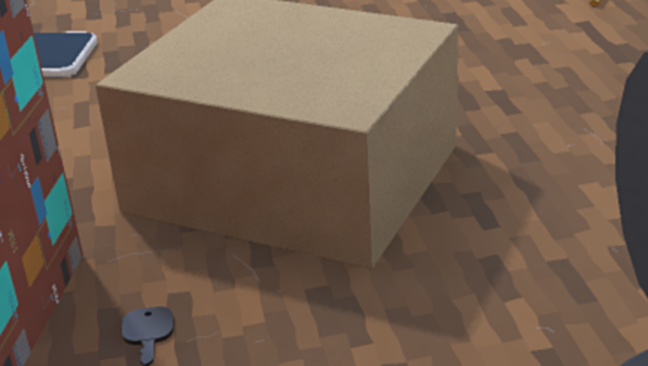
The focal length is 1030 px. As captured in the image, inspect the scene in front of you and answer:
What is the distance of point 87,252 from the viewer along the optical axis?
0.611 meters

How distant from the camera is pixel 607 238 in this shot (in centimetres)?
59.3

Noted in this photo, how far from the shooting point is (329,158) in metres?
0.553

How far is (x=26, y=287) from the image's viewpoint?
0.529 meters

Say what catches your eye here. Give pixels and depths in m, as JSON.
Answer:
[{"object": "box", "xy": [285, 124], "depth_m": 0.554}, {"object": "key", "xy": [148, 329], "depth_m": 0.542}]

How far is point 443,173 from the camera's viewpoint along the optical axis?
2.180 ft
